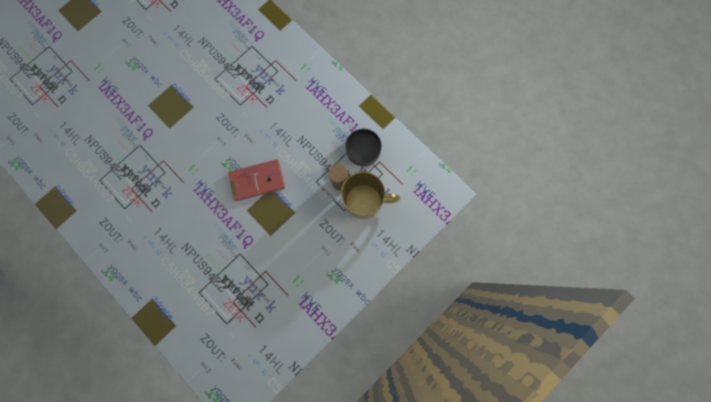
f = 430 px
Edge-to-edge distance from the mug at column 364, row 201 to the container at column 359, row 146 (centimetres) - 4 centimeters
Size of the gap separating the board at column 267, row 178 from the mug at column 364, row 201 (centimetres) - 13 centimeters
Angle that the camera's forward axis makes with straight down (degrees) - 10 deg
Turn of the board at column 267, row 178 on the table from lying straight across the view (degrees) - 15 deg
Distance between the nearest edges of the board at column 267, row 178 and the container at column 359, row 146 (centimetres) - 15 centimeters
